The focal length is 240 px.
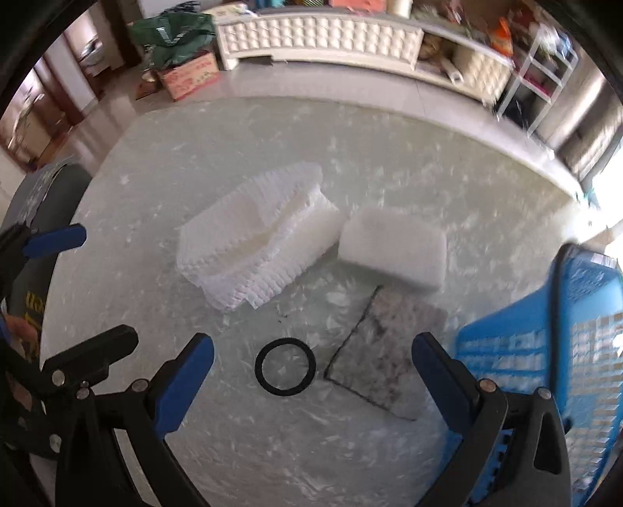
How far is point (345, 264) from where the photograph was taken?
184mm

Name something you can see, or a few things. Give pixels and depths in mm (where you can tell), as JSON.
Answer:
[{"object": "white rectangular foam block", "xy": [393, 250], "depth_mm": 163}, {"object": "blue perforated plastic basket", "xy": [545, 351]}, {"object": "black rubber ring", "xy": [285, 367]}]

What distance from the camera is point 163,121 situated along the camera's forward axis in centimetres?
26.0

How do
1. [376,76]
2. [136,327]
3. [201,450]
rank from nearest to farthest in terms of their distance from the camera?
[201,450]
[136,327]
[376,76]

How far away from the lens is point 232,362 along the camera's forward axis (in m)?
0.16

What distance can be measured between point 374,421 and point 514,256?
0.22m

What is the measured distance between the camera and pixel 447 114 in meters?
0.94

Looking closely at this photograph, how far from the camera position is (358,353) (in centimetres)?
15.4

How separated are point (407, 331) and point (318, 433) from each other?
0.10 m

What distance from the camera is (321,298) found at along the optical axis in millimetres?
178

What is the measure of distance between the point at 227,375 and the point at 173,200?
18.0cm

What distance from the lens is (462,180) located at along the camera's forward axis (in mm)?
218

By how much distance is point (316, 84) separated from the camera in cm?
97.1

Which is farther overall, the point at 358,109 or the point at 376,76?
the point at 376,76

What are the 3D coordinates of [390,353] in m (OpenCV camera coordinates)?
(0.056, 0.059, 0.153)

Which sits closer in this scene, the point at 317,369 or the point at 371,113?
the point at 317,369

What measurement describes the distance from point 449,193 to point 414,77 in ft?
4.82

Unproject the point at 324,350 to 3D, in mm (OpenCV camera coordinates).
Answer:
(10, 59, 164)
